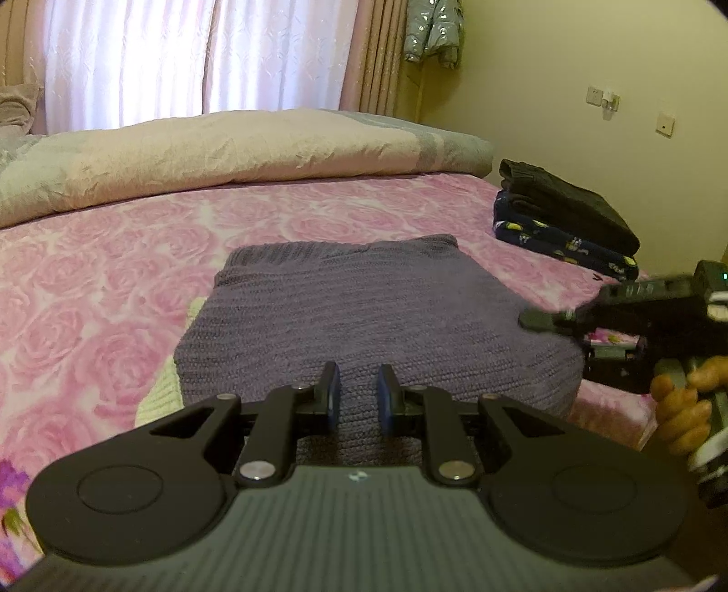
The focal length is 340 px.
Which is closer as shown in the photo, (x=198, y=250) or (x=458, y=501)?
(x=458, y=501)

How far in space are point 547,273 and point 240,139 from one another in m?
0.638

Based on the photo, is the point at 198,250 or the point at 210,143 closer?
the point at 198,250

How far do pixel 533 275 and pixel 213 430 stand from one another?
49.6 centimetres

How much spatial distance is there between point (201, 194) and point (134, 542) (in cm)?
64.4

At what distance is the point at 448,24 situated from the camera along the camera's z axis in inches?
62.04

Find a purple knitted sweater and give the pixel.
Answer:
(364, 310)

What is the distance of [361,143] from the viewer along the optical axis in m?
0.734

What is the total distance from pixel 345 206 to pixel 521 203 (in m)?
0.307

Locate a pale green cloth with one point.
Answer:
[159,396]

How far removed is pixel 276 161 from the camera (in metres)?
0.643

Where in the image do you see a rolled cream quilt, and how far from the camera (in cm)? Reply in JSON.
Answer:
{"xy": [228, 155], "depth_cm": 60.5}

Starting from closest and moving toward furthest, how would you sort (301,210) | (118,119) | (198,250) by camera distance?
(198,250)
(301,210)
(118,119)

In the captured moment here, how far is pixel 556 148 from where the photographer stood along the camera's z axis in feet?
4.647

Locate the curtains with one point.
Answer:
[137,55]

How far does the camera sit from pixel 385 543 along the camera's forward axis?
43 millimetres

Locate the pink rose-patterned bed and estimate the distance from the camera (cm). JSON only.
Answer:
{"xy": [91, 273], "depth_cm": 32.5}

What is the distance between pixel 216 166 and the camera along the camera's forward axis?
0.596 meters

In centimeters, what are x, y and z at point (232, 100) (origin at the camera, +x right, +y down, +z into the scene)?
(-77.6, -118.2, 168.7)

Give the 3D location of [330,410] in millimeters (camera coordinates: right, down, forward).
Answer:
(-9, 34, 98)

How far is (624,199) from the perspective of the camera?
1.165 meters

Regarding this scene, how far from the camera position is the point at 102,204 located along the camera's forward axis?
517 millimetres
